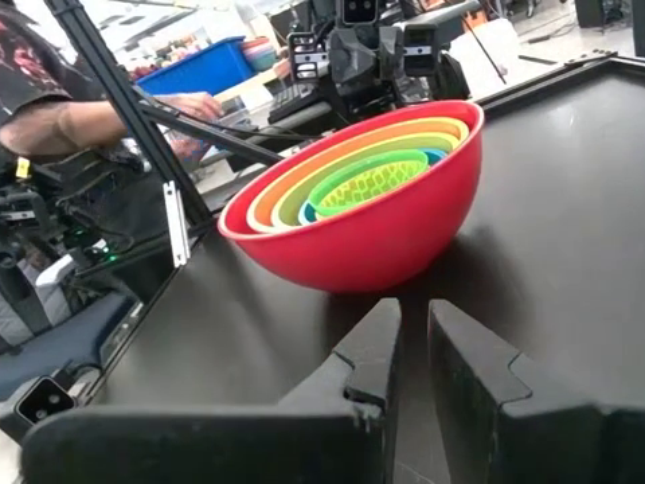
Q1. Measure the straight-line distance from pixel (598, 24) to pixel (419, 359). Answer in cm. Round it.
A1. 275 cm.

Q2. Estimate the camera's range to pixel (346, 305). Answer in cm. Round it.
A2. 42 cm.

Q3. Could you tell me how far apart pixel (489, 293) and pixel (164, 144) really are? Answer in cm. Round it.
A3. 57 cm.

Q4. Is pixel (489, 293) or is pixel (598, 24) the farther one from the camera?
A4. Pixel (598, 24).

